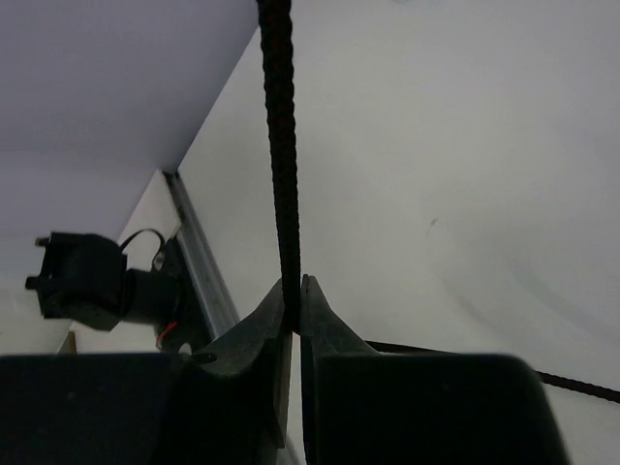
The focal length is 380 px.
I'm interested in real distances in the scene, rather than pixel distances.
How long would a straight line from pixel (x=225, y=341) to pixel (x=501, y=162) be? 0.202 metres.
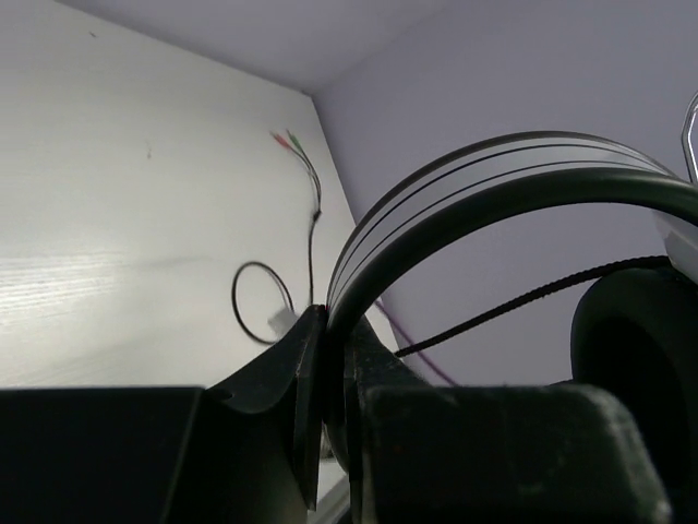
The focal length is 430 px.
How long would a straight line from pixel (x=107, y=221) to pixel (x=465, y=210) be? 0.473 metres.
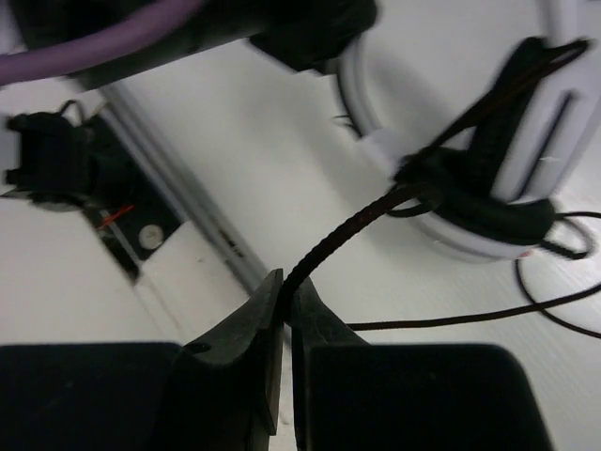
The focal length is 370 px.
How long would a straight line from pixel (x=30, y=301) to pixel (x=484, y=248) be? 0.558 metres.
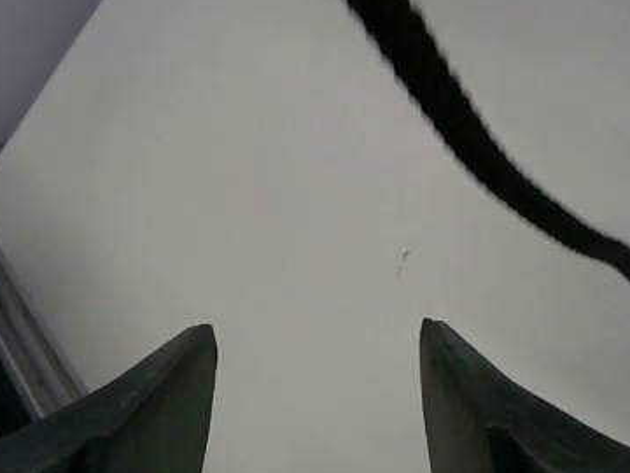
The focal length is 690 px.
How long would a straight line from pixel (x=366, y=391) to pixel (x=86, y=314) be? 0.238 metres.
